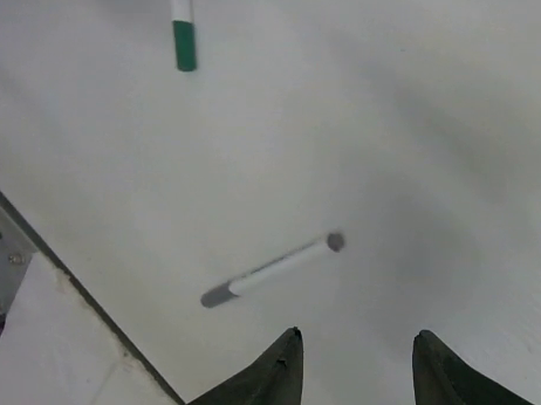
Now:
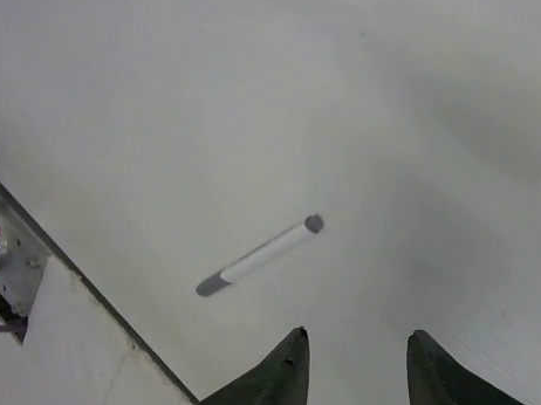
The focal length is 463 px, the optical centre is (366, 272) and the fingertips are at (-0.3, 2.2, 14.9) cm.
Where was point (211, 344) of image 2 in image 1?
[212, 357]
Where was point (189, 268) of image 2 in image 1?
[195, 277]
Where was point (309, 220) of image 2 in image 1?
[331, 238]
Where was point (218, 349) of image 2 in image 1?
[219, 362]
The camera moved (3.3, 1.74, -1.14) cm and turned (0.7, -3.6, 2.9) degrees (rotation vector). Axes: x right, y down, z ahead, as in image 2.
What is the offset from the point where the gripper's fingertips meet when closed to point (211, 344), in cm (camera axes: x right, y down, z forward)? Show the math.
In image 1: (212, 357)
Lens distortion: small
With the camera's turn undone = (212, 357) rotated by (-0.7, 3.6, -2.9) degrees = (248, 368)
Shift in x = 248 − 211 = 37 px
Pixels from centre = 248 − 366 = -118 px
Depth = (focal length × move right − pixels from centre × move ahead) / shift = (463 × 3.3 − (-118) × (-1.14)) / 37 = (1527.9 − 134.52) / 37 = 1393.38 / 37 = 37.7 cm
Right of the camera = (x − centre x) × depth / focal length = (211 − 366) × 37.7 / 463 = -12.6 cm
Down from the camera = (y − centre y) × depth / focal length = (344 − 272) × 37.7 / 463 = 5.9 cm
Offset = (right, down, depth) − fingertips = (-12.6, 5.9, 37.7) − (-0.3, 2.2, 14.9) = (-12.3, 3.7, 22.8) cm
Between the fingers? no
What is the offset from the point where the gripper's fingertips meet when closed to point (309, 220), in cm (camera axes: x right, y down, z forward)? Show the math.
In image 1: (331, 238)
Lens distortion: small
With the camera's turn undone = (331, 238) rotated by (-0.7, 3.6, -2.9) degrees = (359, 245)
Shift in x = 359 − 309 = 50 px
Pixels from centre = 359 − 366 = -7 px
Depth = (focal length × move right − pixels from centre × move ahead) / shift = (463 × 3.3 − (-7) × (-1.14)) / 50 = (1527.9 − 7.98) / 50 = 1519.92 / 50 = 30.4 cm
Right of the camera = (x − centre x) × depth / focal length = (309 − 366) × 30.4 / 463 = -3.7 cm
Down from the camera = (y − centre y) × depth / focal length = (220 − 272) × 30.4 / 463 = -3.4 cm
Offset = (right, down, depth) − fingertips = (-3.7, -3.4, 30.4) − (-0.3, 2.2, 14.9) = (-3.4, -5.6, 15.5) cm
Between the fingers? no
